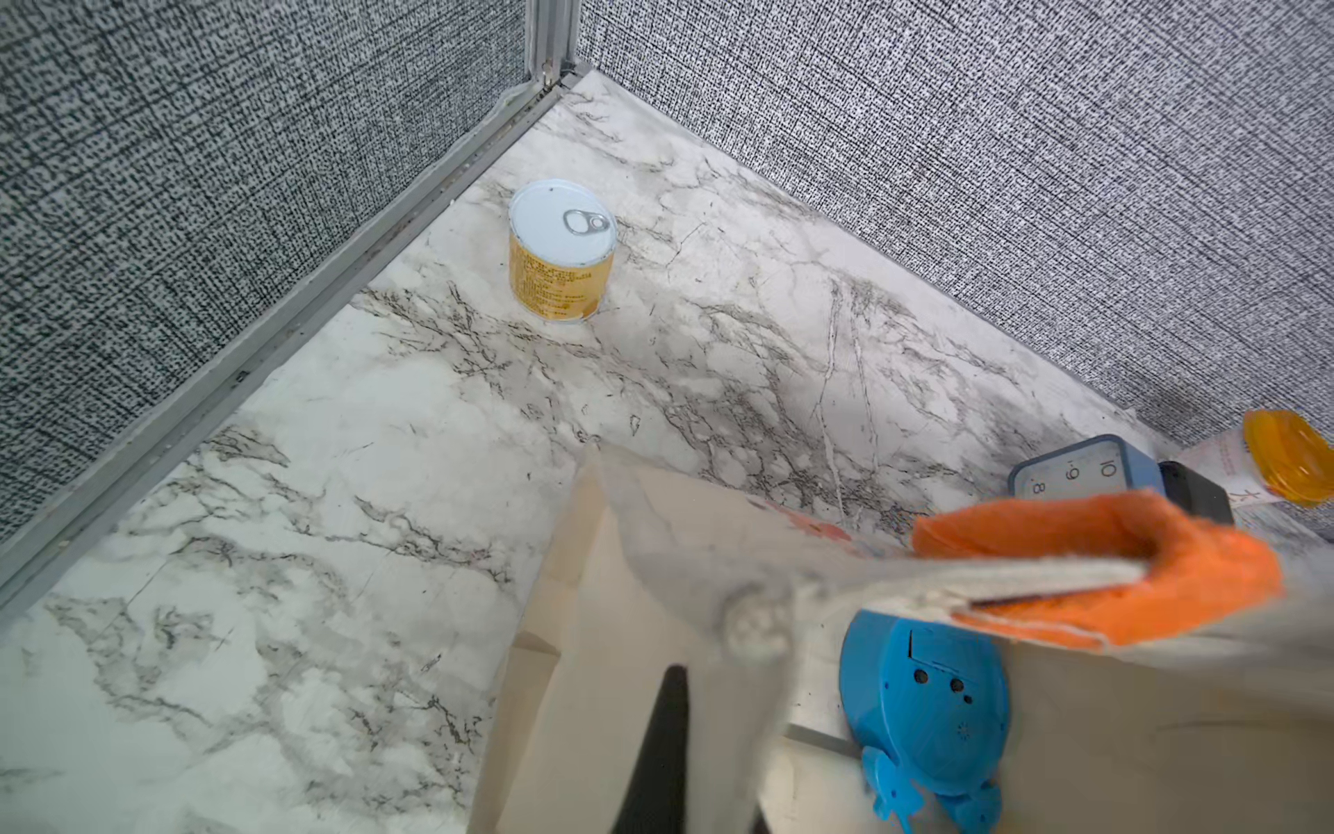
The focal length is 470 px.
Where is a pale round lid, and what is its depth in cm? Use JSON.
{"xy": [563, 224], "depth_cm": 32.4}
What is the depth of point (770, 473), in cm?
37.0
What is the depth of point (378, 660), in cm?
24.4
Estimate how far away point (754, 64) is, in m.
0.482
